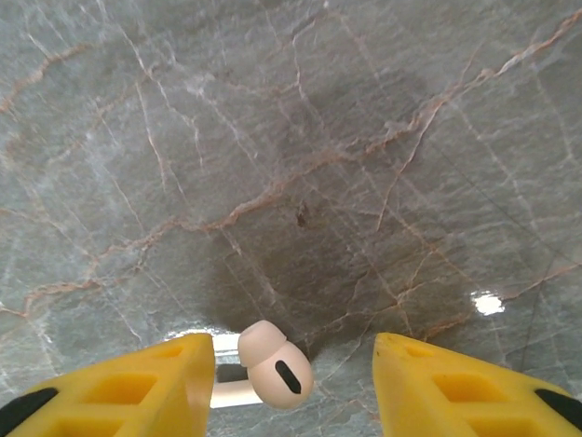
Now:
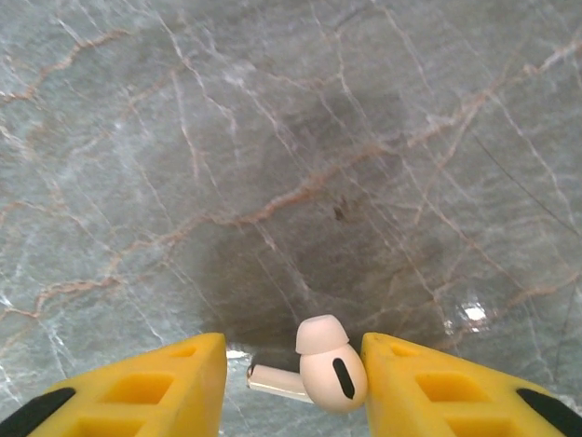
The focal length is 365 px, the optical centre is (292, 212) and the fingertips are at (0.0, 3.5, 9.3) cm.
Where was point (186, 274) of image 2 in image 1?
[159, 277]
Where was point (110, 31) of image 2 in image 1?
[76, 44]
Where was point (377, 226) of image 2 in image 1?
[339, 232]
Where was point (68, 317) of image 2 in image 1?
[54, 316]
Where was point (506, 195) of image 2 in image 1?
[466, 201]
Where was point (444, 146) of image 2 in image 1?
[403, 152]
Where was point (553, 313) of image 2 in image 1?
[517, 318]
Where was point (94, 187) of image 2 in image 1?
[70, 195]
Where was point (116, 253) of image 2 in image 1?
[94, 258]
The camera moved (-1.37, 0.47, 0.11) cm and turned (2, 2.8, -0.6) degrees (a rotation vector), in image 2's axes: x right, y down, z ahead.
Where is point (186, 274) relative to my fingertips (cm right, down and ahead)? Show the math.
Match in image 1: (159, 277)
Lens distortion: small
Without the rotation = (159, 277) rotated by (-2, -2.8, 0.6) degrees = (137, 290)
Parallax in x = 137 - 186 = -49 px
Pixels from centre = 137 - 292 = -155 px
Depth = (focal length × move right - pixels from centre × move ahead) / parallax = (365 × (-1.37) - (-155) × 0.11) / (-49) = (-500.05 - (-17.05)) / (-49) = -483 / (-49) = 9.9 cm
Right of the camera = (x - centre x) × depth / focal length = (186 - 292) × 9.9 / 365 = -2.9 cm
Down from the camera = (y - centre y) × depth / focal length = (274 - 212) × 9.9 / 365 = 1.7 cm
Offset = (right, down, depth) - fingertips = (-2.9, 1.7, 9.9) - (0.0, 3.5, 9.3) = (-2.9, -1.8, 0.6) cm
Would closing now pinch that exact spot? maybe
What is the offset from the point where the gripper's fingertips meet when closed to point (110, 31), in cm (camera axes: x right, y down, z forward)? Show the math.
Match in image 1: (76, 44)
Lens distortion: small
Without the rotation = (76, 44) rotated by (-2, -2.8, 0.6) degrees = (57, 52)
Parallax in x = 57 - 110 = -53 px
Pixels from centre = 57 - 292 = -235 px
Depth = (focal length × move right - pixels from centre × move ahead) / parallax = (365 × (-1.37) - (-235) × 0.11) / (-53) = (-500.05 - (-25.85)) / (-53) = -474.2 / (-53) = 8.9 cm
Right of the camera = (x - centre x) × depth / focal length = (110 - 292) × 8.9 / 365 = -4.4 cm
Down from the camera = (y - centre y) × depth / focal length = (31 - 212) × 8.9 / 365 = -4.4 cm
Offset = (right, down, depth) - fingertips = (-4.4, -4.4, 8.9) - (0.0, 3.5, 9.3) = (-4.4, -7.9, -0.4) cm
Would closing now pinch that exact spot? no
